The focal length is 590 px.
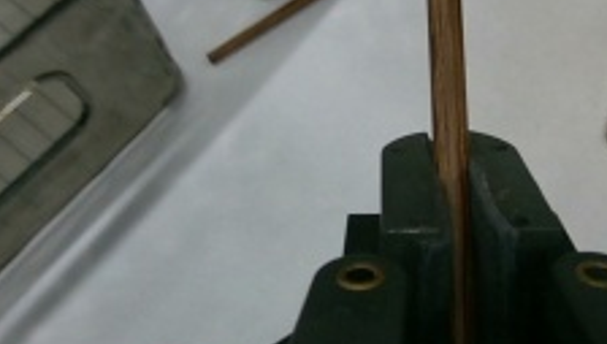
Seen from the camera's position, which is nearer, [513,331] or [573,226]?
[513,331]

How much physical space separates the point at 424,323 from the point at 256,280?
0.135 metres

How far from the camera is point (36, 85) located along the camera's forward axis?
0.554ft

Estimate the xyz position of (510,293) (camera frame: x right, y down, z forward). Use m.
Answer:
(0.027, 0.016, 0.074)

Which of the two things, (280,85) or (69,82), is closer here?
(69,82)

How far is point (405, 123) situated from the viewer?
0.720 feet

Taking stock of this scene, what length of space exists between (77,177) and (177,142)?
1.39 inches

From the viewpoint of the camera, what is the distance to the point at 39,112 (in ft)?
0.582

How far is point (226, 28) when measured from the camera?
0.787 ft

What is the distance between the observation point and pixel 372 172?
0.704 feet

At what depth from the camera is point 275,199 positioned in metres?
0.215

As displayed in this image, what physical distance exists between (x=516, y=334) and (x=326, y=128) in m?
0.152

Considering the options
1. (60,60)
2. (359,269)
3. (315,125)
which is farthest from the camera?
(315,125)

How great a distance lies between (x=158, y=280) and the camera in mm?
209

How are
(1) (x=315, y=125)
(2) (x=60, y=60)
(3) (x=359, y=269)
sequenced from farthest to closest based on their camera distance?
(1) (x=315, y=125) > (2) (x=60, y=60) > (3) (x=359, y=269)

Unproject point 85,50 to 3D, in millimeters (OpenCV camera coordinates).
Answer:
(-61, -35, 175)

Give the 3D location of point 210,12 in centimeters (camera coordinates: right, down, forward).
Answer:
(-3.7, -6.5, 24.3)

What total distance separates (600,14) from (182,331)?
20.1 centimetres

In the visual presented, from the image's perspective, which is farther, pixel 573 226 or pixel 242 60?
pixel 242 60

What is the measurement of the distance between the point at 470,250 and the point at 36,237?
0.560 feet

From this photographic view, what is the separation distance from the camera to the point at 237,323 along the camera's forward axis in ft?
0.663

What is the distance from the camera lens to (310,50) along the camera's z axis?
9.18 inches

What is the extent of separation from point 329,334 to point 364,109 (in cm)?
16.7
